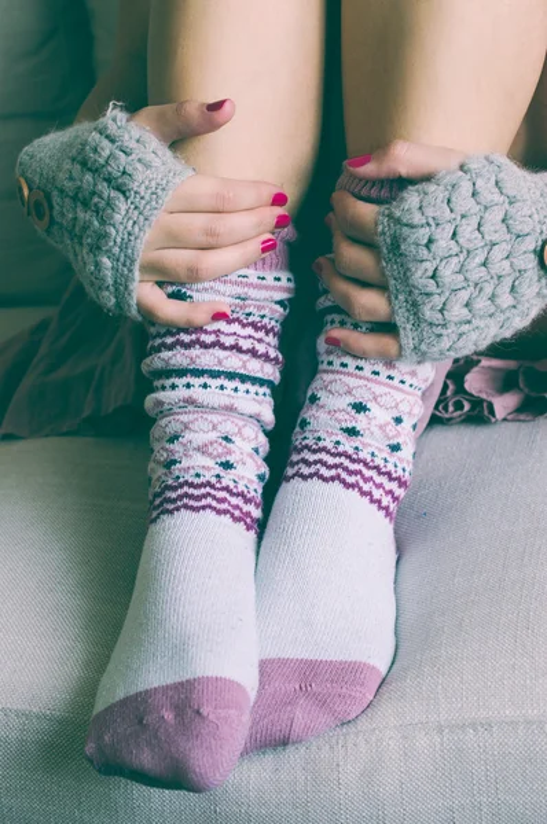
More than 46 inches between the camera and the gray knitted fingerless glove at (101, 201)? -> no
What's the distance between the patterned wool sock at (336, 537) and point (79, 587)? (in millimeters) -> 141
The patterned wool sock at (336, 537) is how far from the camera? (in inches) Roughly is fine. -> 28
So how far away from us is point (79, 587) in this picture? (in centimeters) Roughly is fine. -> 73
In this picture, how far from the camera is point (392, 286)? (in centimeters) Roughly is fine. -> 73
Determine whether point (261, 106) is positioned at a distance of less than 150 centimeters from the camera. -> yes
